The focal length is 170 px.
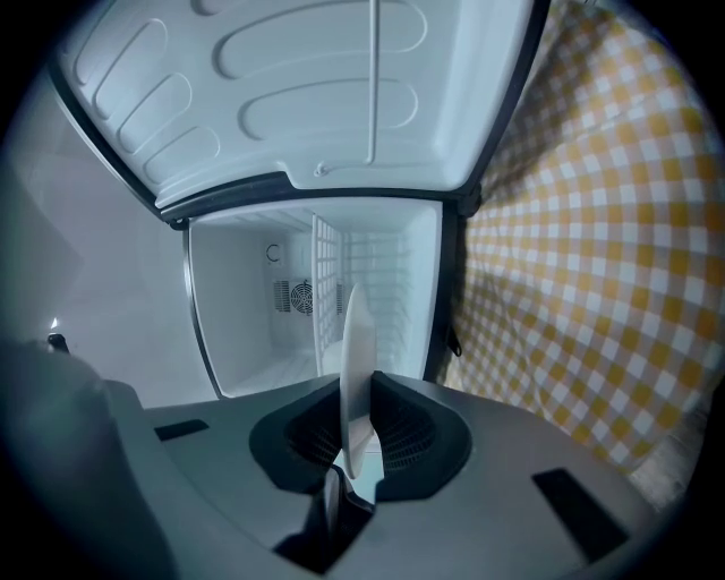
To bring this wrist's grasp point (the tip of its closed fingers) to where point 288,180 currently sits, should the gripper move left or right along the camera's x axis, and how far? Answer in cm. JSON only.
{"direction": "left", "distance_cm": 6.6}

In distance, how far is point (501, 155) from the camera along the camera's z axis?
0.122 metres

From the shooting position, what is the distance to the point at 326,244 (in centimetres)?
31.1

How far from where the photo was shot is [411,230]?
305mm

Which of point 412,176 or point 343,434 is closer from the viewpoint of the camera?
point 343,434

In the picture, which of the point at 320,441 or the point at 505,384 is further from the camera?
the point at 505,384

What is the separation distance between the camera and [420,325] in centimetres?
25.6

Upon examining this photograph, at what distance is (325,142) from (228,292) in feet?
1.201

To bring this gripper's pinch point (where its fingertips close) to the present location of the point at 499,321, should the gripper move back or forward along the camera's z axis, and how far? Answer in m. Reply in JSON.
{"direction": "forward", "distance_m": 0.041}

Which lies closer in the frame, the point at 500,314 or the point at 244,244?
the point at 500,314

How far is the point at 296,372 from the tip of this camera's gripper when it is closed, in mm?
370

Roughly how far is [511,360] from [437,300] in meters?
0.117

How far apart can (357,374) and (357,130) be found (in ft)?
0.568

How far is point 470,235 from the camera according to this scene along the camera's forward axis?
201mm

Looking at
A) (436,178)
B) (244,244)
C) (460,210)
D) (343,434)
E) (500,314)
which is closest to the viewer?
(343,434)

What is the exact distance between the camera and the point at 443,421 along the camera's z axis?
5.2 cm

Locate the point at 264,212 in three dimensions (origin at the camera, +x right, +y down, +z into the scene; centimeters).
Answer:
(-14.5, -11.6, 22.0)

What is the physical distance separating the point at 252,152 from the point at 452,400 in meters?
0.241

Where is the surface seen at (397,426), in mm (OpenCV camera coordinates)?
(18, 71, 75)

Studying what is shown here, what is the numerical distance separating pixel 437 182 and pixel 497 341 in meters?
0.159

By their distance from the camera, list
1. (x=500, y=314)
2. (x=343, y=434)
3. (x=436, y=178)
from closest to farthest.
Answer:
(x=343, y=434)
(x=436, y=178)
(x=500, y=314)

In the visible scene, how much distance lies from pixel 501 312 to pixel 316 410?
0.181 metres

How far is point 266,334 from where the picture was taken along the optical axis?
1.535ft

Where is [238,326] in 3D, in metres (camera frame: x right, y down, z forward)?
(-0.299, 0.086, 0.356)

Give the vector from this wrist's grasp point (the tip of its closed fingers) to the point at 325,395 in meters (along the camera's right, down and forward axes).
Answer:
(-0.011, -0.003, -0.033)

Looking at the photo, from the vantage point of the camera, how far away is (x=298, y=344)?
48.2 cm

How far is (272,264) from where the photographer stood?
437mm
